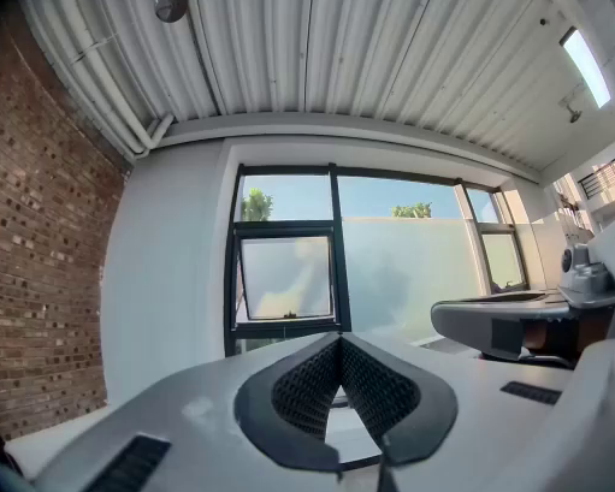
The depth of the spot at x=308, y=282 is 5.6 feet.
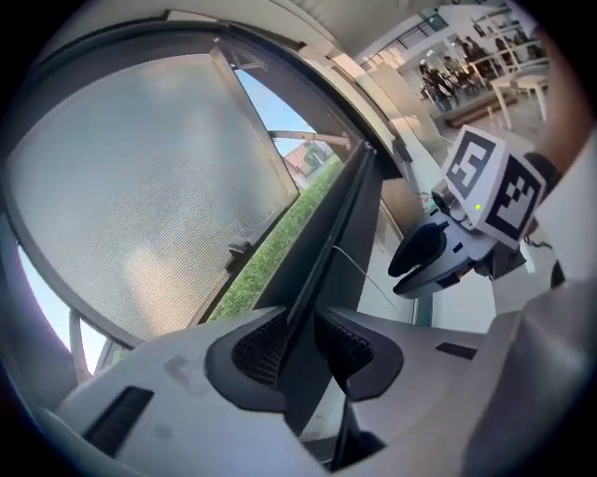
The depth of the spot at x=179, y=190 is 1.0 feet.
